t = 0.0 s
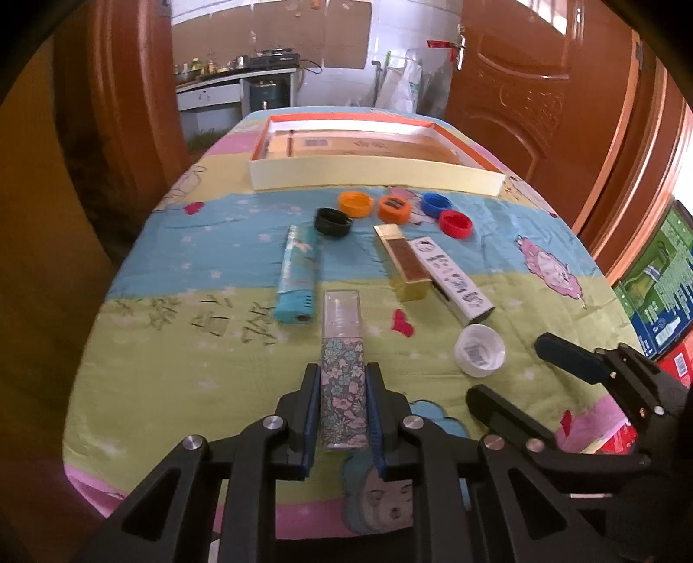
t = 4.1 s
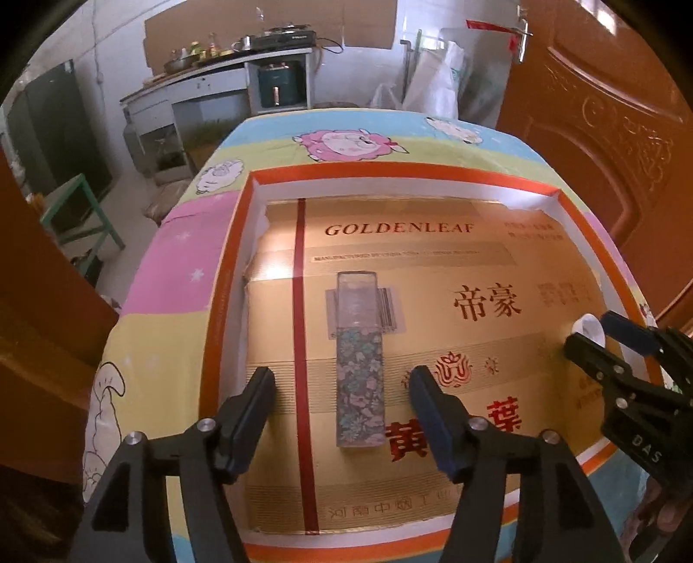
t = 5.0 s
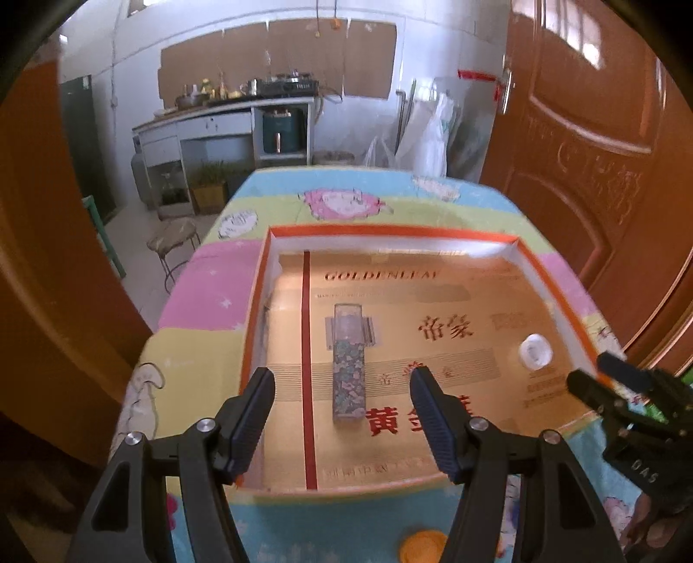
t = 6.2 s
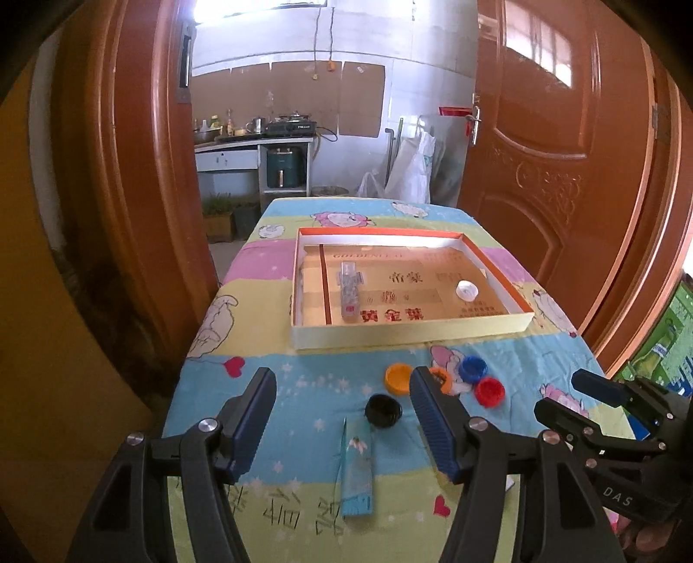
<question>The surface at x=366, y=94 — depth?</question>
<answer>1619 mm.</answer>
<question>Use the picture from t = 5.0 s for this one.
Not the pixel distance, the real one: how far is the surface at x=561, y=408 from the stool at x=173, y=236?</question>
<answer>1277 mm.</answer>
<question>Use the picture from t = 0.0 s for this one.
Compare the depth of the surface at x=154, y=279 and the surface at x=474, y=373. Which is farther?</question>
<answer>The surface at x=154, y=279.</answer>
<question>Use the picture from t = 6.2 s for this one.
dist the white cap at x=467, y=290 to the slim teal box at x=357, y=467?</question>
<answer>268 mm.</answer>
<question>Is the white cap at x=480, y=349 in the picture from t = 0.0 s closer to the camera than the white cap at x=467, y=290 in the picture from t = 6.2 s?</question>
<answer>Yes.</answer>
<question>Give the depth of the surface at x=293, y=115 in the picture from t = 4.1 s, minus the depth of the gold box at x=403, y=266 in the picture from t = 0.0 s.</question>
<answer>189 mm.</answer>
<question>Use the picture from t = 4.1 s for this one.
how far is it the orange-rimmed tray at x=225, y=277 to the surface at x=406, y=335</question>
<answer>98 mm.</answer>
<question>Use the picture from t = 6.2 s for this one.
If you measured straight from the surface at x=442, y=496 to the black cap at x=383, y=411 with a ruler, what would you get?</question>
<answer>90 mm.</answer>
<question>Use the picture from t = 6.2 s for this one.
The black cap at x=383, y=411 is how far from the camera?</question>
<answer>207 mm.</answer>
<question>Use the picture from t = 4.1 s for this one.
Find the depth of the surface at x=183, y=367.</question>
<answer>124 mm.</answer>
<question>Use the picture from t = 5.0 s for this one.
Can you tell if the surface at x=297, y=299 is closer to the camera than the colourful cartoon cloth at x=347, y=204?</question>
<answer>Yes.</answer>
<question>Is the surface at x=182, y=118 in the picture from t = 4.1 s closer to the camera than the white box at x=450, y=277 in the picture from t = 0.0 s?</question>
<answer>No.</answer>
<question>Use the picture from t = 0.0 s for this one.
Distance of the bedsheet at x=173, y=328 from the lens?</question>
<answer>140 mm.</answer>
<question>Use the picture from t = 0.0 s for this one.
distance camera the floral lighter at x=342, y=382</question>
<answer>108 mm.</answer>
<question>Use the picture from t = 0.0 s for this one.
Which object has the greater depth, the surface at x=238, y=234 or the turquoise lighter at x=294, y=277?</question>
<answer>The surface at x=238, y=234.</answer>
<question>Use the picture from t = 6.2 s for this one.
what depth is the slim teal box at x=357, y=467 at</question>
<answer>167 mm.</answer>
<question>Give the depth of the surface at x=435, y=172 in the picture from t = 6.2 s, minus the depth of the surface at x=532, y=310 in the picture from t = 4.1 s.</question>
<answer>1439 mm.</answer>
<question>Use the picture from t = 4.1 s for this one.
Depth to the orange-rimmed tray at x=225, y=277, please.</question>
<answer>128 mm.</answer>
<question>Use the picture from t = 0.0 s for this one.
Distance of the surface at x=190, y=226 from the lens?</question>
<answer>202 mm.</answer>
